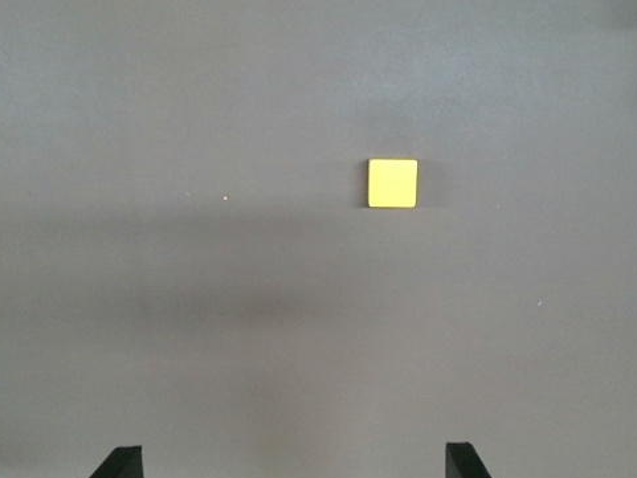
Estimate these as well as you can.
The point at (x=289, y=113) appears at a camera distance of 57.8 cm.
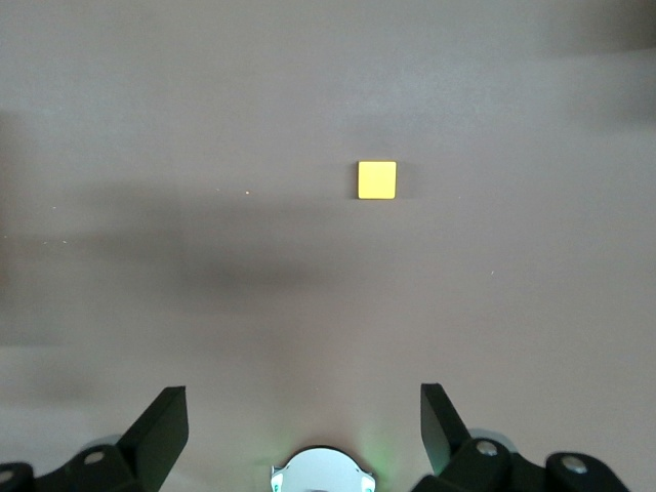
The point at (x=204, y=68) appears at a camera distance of 55.3 cm.
